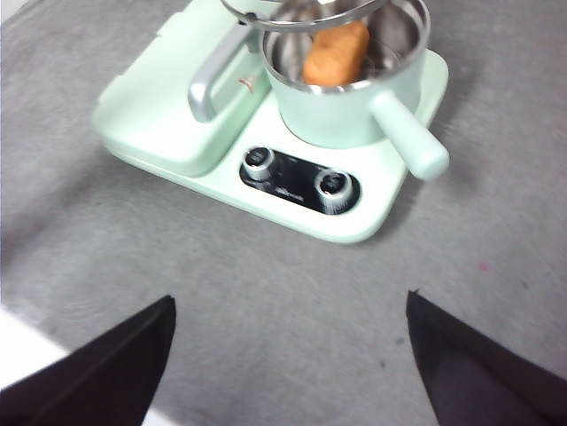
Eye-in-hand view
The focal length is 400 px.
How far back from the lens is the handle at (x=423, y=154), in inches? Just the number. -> 12.3
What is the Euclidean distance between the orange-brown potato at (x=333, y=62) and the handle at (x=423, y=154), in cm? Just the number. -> 12.4
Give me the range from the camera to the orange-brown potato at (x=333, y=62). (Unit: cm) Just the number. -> 36.5
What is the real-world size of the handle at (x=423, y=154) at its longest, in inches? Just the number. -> 3.4
